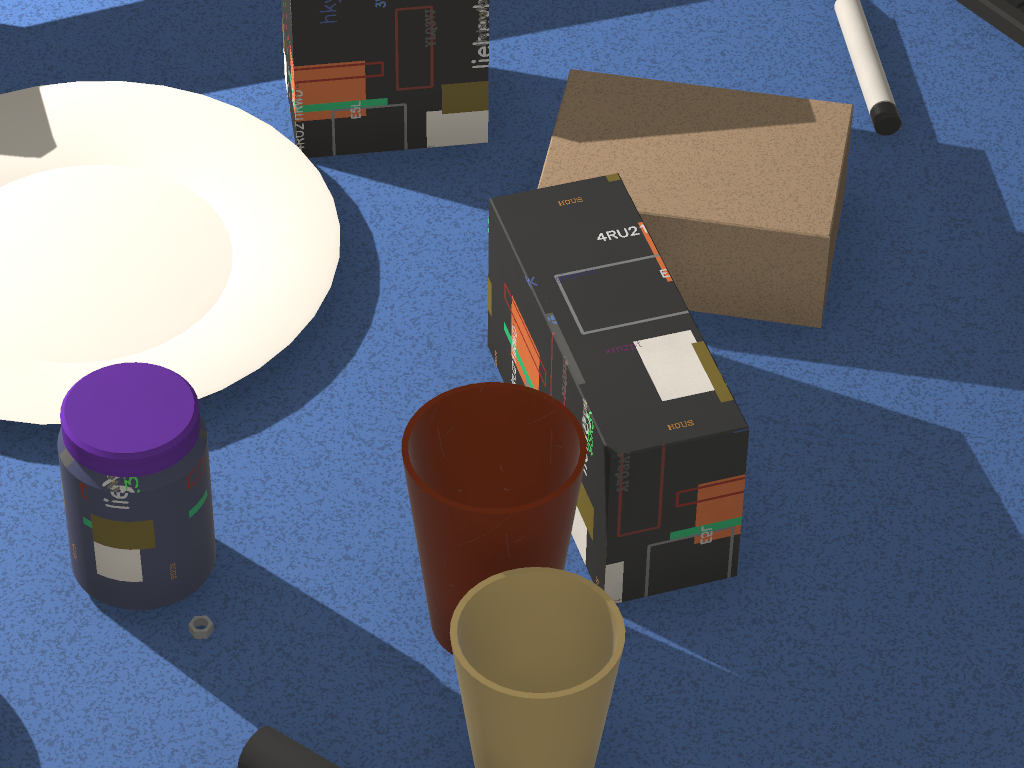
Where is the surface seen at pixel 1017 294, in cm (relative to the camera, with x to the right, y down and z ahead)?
(25.4, -4.5, 168.2)

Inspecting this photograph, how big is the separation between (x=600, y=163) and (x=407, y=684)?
0.307 metres

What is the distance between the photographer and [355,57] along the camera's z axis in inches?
67.28

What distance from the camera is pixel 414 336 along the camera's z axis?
1655mm

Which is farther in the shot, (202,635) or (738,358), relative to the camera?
(738,358)

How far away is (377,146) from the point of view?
1.752 m

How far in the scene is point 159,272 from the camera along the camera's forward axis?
168.1cm

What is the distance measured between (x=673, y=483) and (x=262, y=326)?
26.0 centimetres

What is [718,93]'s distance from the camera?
1.697 m

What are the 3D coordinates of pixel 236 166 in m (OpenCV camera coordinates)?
(-0.143, -0.113, 1.730)

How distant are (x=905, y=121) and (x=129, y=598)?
0.524m

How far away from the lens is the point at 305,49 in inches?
66.95

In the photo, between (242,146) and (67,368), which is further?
(242,146)

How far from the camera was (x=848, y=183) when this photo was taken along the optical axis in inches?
68.60

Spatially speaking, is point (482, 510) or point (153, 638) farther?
point (153, 638)

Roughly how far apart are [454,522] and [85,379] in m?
0.185

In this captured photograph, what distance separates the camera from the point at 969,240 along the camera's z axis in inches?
67.38

